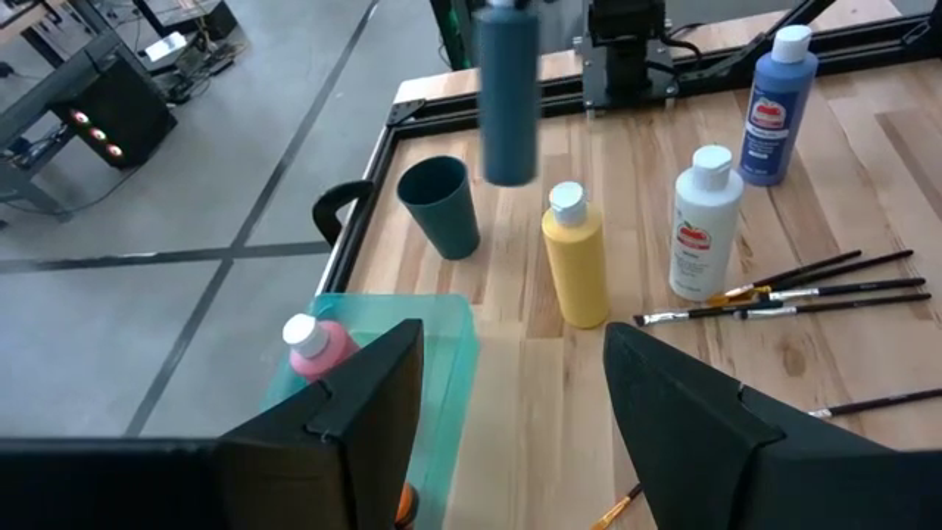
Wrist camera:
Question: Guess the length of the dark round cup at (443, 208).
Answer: around 119 millimeters

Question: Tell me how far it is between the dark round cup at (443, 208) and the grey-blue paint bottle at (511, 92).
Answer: around 172 millimeters

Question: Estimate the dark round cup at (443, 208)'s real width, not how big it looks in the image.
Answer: around 69 millimeters

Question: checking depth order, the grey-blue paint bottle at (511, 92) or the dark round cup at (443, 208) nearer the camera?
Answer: the grey-blue paint bottle

